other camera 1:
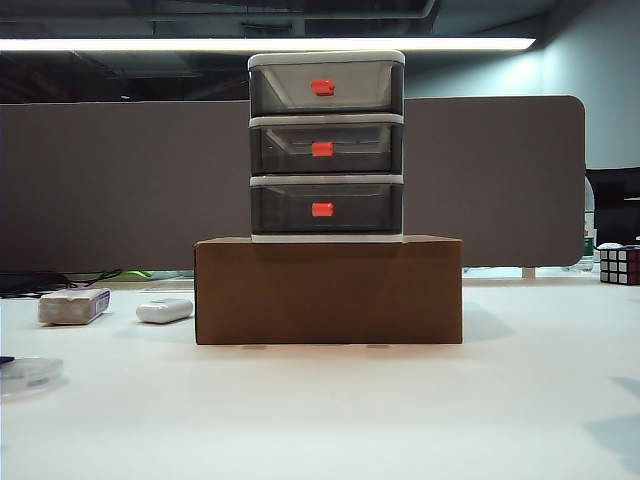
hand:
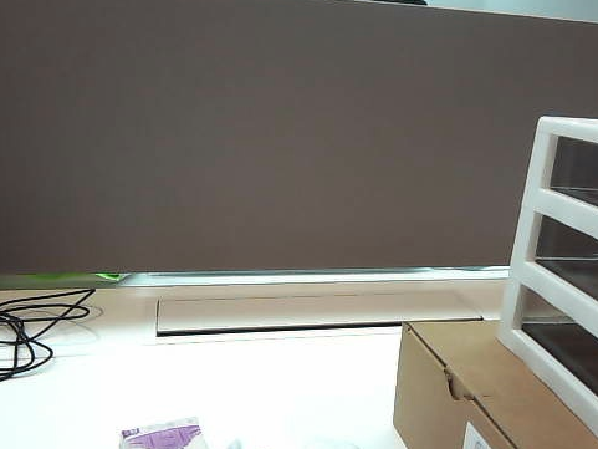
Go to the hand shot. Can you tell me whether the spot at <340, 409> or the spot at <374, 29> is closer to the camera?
the spot at <340, 409>
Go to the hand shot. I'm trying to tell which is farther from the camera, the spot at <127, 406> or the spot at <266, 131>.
the spot at <266, 131>
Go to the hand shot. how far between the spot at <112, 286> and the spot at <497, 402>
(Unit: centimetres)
50.3 cm
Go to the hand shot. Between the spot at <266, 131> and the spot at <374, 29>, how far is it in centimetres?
16.3 cm
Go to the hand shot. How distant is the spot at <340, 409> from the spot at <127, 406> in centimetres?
17.5 cm
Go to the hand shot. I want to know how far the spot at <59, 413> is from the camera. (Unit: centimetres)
44.5 cm
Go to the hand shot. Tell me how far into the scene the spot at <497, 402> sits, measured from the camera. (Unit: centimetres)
32.6 cm
